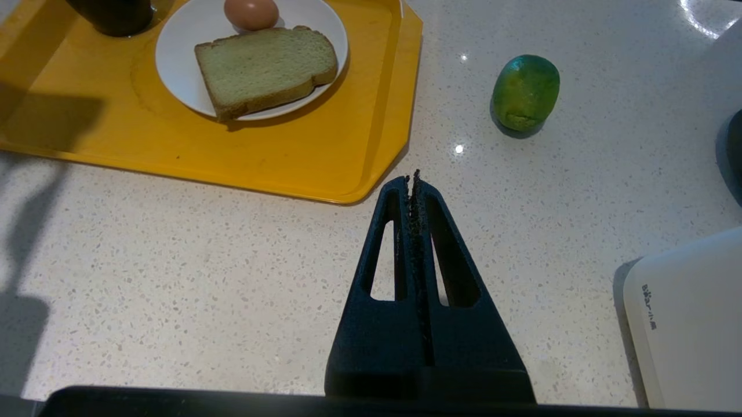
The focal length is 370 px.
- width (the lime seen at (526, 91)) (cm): 6
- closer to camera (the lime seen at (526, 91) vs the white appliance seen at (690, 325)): white appliance
